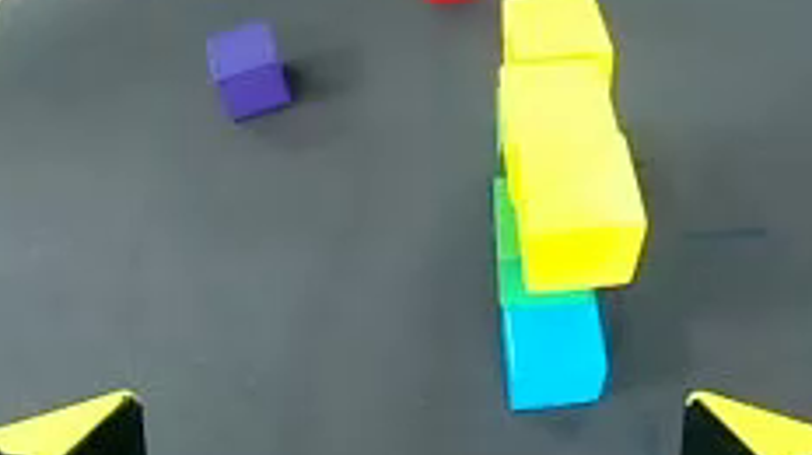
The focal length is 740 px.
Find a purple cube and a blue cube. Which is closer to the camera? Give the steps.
Purple cube: at (243, 57), depth ~ 32.2 cm
Blue cube: at (551, 330), depth ~ 22.2 cm
Compare the depths: 22.2 < 32.2
Closer to the camera: blue cube
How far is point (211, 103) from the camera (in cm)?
34.7
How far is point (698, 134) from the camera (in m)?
0.307
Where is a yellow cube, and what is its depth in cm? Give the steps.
Location: (544, 22)
Edge pixels: (505, 36), (607, 36)
Span in pixels = 607 - 505 = 102 px
Real span ~ 3.1 cm
Distance from the camera = focal length * real span / span in pixels = 740 * 3.1 / 102 = 22.5 cm
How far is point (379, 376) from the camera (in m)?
0.250
